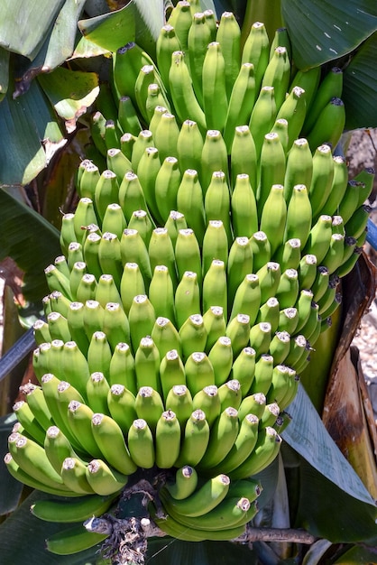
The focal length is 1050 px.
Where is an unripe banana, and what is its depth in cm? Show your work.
Pixel: (215, 86)
Endpoints: (216, 129), (217, 30)
Span in pixels = √((217 − 216)² + (129 − 30)²) = 99 px
Physical span ≈ 14.0 cm
Distance = focal length × physical span / span in pixels = 1050 × 14.0 / 99 = 148.5 cm
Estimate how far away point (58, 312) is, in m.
1.431
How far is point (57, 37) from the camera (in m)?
1.507
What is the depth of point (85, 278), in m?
1.402
